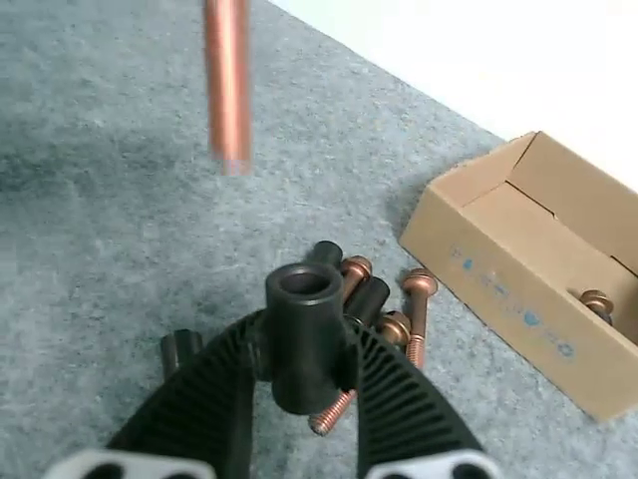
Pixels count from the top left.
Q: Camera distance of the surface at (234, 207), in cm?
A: About 27.2 centimetres
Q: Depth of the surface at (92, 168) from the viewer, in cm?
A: About 26.5 centimetres
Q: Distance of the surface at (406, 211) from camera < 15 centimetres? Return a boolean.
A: False
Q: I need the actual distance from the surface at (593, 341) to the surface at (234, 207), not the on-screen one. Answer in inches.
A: About 8.0 inches
